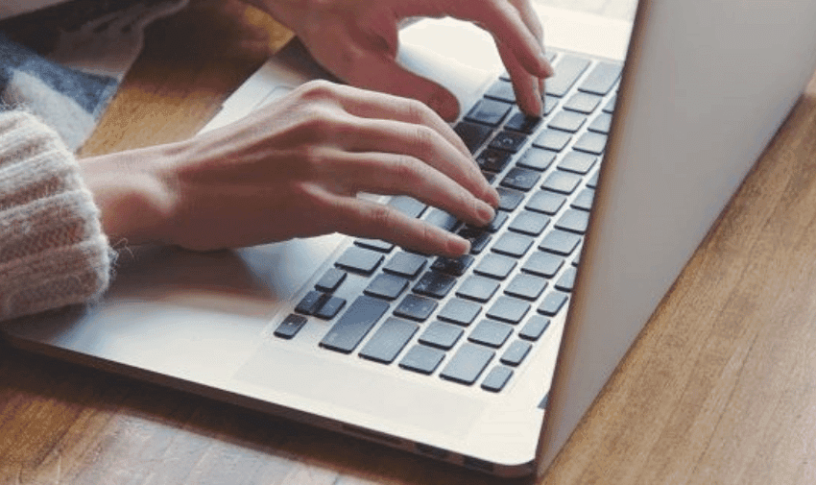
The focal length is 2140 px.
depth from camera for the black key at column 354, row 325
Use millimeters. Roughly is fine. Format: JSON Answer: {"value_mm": 1045}
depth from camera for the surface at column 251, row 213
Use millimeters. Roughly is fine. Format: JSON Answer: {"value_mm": 1097}
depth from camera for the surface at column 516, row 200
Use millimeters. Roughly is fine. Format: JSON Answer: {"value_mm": 1139}
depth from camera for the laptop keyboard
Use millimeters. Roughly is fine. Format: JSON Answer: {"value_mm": 1089}
